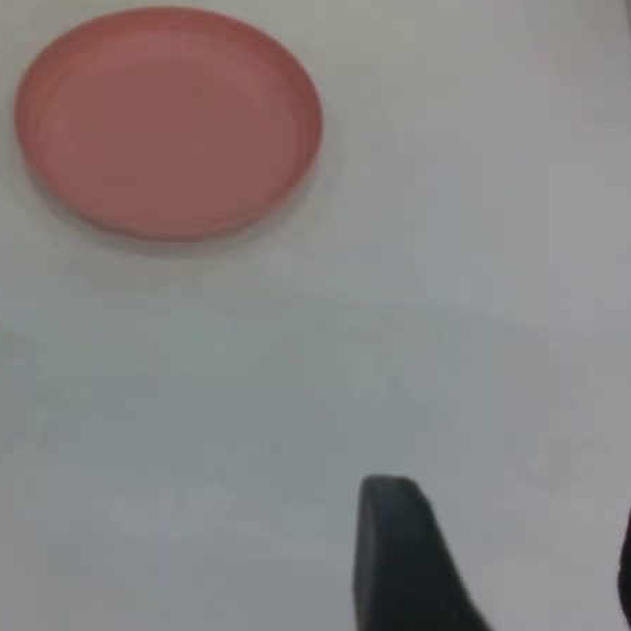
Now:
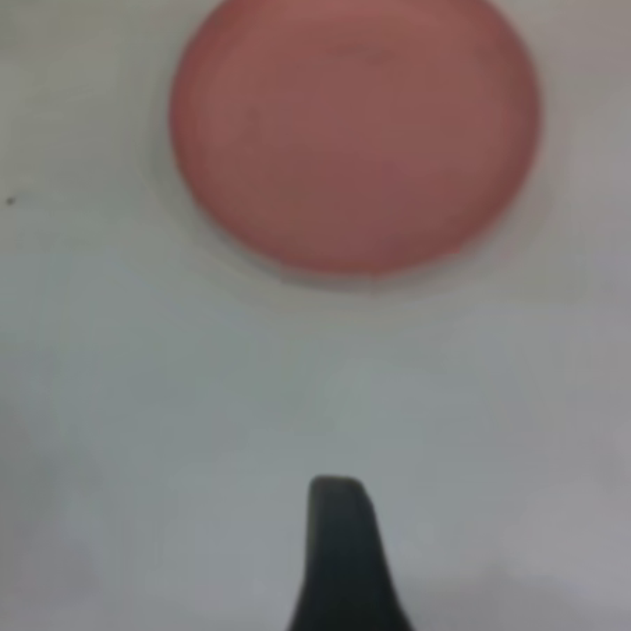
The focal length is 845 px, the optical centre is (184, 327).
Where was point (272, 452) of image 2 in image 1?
[110, 386]
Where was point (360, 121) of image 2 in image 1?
[180, 134]
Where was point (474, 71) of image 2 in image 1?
[270, 102]
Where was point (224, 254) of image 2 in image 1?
[66, 231]
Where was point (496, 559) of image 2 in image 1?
[307, 461]
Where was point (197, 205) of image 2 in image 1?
[41, 193]
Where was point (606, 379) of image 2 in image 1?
[386, 320]
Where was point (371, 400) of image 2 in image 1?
[197, 342]
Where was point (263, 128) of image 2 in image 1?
[100, 136]
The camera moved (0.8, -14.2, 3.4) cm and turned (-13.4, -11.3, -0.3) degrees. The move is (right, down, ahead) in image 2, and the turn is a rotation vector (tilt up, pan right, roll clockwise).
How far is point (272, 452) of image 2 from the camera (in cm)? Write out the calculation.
In image 1: (110, 386)
Lens distortion: small
Corrected for the turn = (110, 386) rotated by (13.4, 11.3, 0.3) degrees = (278, 186)
Disparity in y = 186 - 452 = -266 px
Pixels from centre = 186 - 327 = -141 px
Depth = (focal length · move down - pixels from centre · move ahead) / disparity = (845 · (-14.2) - (-141) · 3.4) / (-266) = (-11999 - (-479.4)) / (-266) = -11519.6 / (-266) = 43.3 cm
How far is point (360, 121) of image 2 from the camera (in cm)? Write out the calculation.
In image 1: (180, 134)
Lens distortion: small
Corrected for the turn = (180, 134) rotated by (13.4, 11.3, 0.3) degrees = (358, -97)
Disparity in y = -97 - 121 = -218 px
Pixels from centre = -97 - 327 = -424 px
Depth = (focal length · move down - pixels from centre · move ahead) / disparity = (845 · (-14.2) - (-424) · 3.4) / (-218) = (-11999 - (-1441.6)) / (-218) = -10557.4 / (-218) = 48.4 cm
